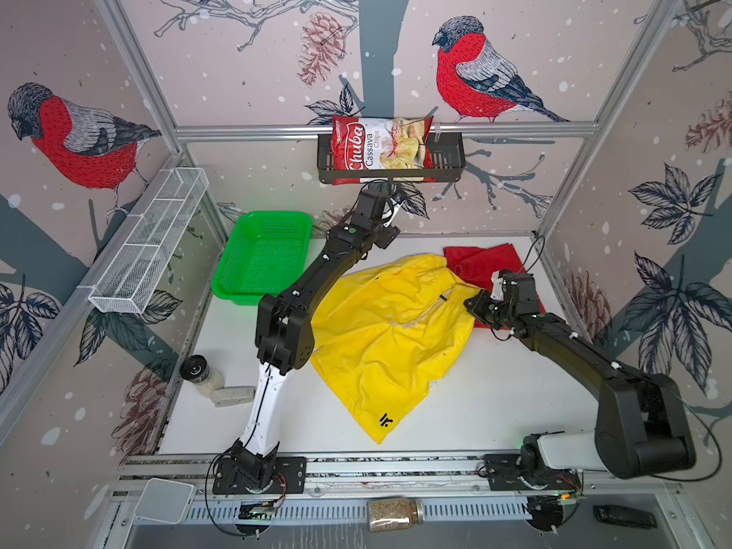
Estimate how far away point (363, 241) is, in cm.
69.0
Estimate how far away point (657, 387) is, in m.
0.44
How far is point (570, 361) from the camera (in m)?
0.55
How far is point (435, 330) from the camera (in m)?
0.95
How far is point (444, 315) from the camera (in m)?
0.96
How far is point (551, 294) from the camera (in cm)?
106.7
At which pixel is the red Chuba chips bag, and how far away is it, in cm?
(365, 150), 89.2 cm
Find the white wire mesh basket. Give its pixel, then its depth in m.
(180, 190), 0.929 m
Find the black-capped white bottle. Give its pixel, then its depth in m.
(195, 368), 0.792 m
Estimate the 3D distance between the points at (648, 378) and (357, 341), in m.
0.64
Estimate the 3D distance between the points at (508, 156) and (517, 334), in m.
0.62
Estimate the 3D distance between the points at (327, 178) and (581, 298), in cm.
87.1
